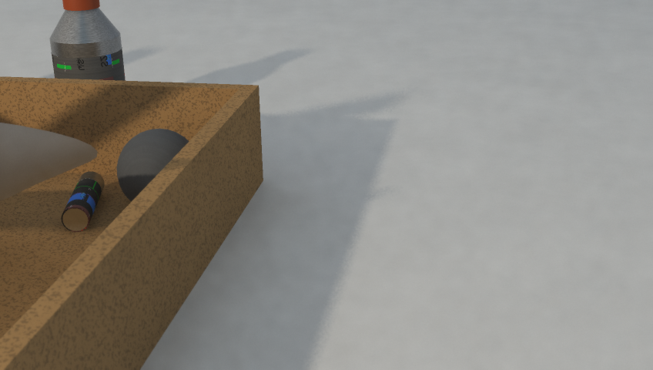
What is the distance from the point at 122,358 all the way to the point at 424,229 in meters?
0.242

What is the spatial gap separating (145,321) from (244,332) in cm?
5.6

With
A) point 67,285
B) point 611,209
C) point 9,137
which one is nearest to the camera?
point 67,285

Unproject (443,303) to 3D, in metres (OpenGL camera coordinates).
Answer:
(0.066, -0.067, -0.510)

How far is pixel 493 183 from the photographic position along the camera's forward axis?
2.214 ft

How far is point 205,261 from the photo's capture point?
554mm

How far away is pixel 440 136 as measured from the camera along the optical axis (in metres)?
0.774

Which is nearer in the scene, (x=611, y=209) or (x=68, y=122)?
(x=611, y=209)

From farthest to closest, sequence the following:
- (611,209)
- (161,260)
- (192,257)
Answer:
(611,209)
(192,257)
(161,260)

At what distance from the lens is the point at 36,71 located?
1.000 m

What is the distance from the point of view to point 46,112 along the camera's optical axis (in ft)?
2.249

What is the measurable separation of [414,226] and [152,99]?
0.216 metres

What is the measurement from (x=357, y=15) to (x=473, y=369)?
2.850 feet

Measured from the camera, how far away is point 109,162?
2.269ft

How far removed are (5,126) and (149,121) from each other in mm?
262

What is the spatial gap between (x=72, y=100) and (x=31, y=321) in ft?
1.159

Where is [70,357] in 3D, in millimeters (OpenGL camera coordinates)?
(-106, -71, -375)

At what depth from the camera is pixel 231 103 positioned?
2.026ft

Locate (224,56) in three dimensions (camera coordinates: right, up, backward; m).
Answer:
(-0.118, 0.149, -1.047)

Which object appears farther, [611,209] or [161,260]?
[611,209]

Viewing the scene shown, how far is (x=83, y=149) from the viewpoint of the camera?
18.91 inches

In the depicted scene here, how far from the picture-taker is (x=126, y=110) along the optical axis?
0.673 m
